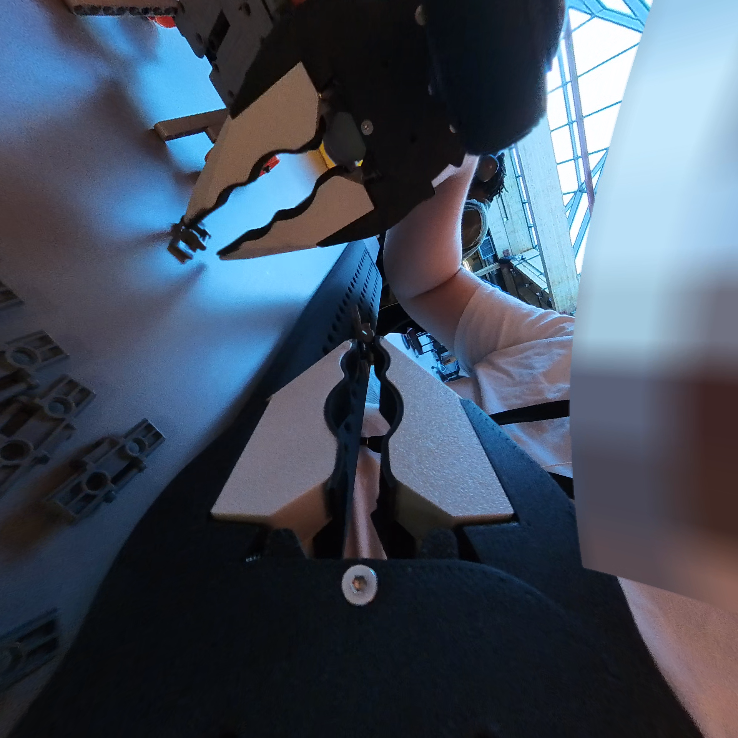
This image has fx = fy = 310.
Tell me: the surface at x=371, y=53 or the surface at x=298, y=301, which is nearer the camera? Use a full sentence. Weighing the surface at x=371, y=53 against the surface at x=298, y=301 for camera distance, the nearer is the surface at x=371, y=53.
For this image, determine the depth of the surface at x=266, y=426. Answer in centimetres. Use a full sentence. From the look of it, the surface at x=266, y=426 is 8.6 cm from the camera.
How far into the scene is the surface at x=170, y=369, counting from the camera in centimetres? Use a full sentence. The camera is separated from the surface at x=170, y=369 by 14.4 cm.
